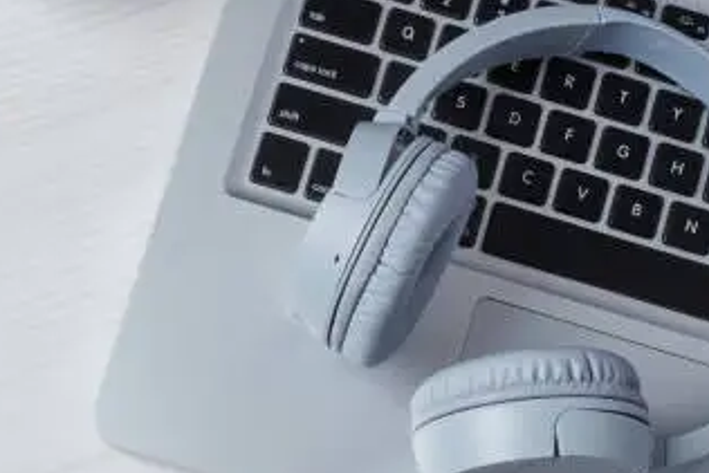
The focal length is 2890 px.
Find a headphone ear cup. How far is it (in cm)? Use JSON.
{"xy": [404, 254], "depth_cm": 88.4}
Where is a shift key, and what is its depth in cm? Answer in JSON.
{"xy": [317, 115], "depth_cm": 95.5}
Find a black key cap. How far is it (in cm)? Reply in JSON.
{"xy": [620, 265], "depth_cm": 95.0}
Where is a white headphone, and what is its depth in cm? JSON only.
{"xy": [535, 391], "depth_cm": 87.8}
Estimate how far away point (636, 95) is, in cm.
96.5
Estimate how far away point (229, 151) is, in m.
0.954
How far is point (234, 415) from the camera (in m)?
0.937
